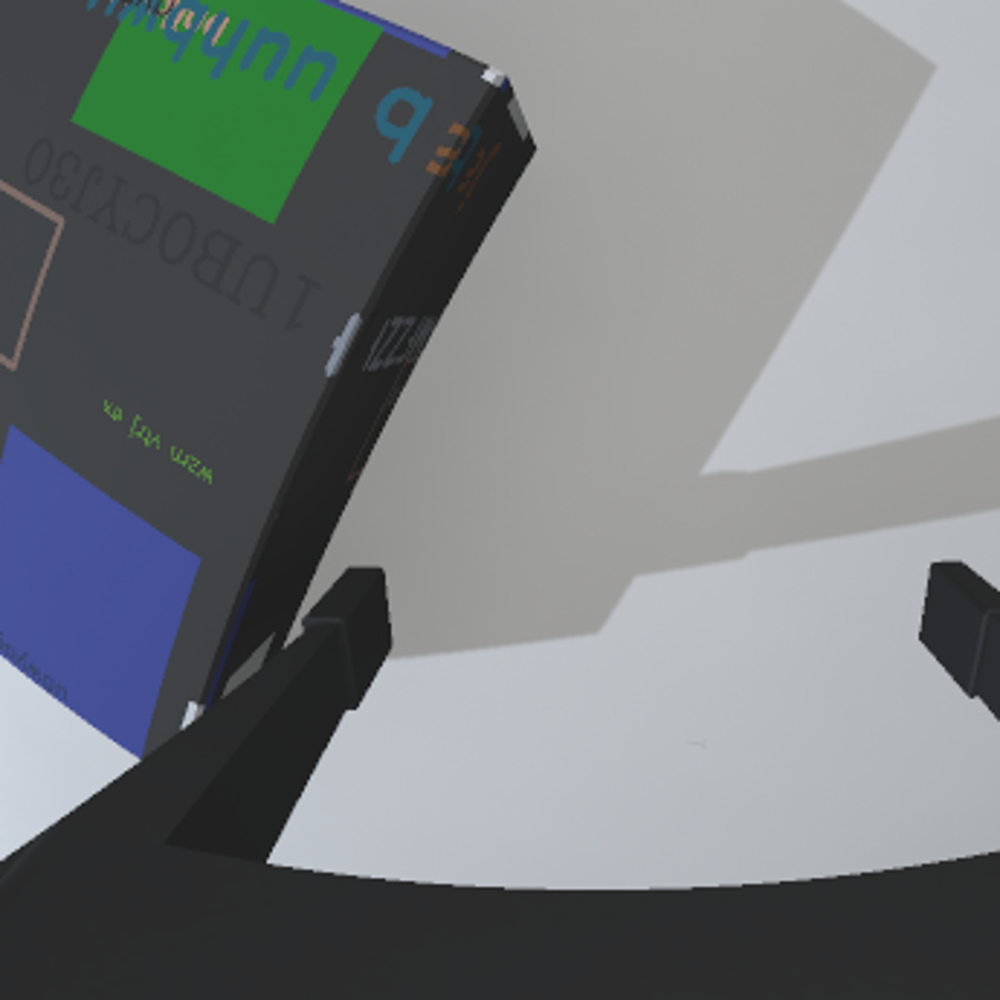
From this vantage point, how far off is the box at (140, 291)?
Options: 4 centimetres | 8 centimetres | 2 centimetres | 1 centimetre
8 centimetres
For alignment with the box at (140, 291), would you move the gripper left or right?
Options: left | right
left
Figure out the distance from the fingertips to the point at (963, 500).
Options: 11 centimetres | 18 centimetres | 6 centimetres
6 centimetres
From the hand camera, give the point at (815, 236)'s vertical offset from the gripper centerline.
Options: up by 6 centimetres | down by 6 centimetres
up by 6 centimetres
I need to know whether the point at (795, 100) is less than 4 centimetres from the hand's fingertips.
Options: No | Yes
No
